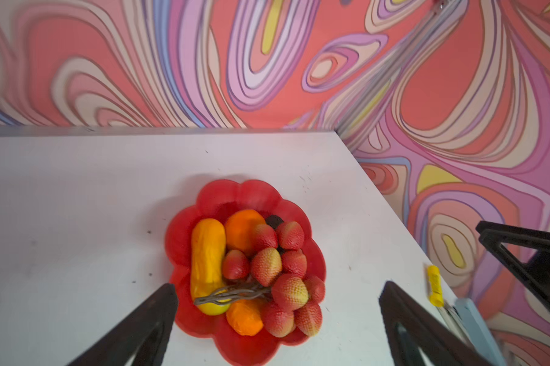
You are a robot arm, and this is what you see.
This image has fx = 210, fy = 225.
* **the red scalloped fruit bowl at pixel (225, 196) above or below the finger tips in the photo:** above
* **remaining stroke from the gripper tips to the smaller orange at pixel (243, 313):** 10.3 cm
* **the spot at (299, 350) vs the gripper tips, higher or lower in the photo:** lower
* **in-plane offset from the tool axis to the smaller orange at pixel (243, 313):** left by 3.7 cm; down by 17.4 cm
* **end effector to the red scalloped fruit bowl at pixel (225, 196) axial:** 25.1 cm
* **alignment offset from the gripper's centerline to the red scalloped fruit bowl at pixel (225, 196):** left by 8.2 cm; down by 9.8 cm
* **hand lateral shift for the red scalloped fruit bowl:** left by 8.2 cm
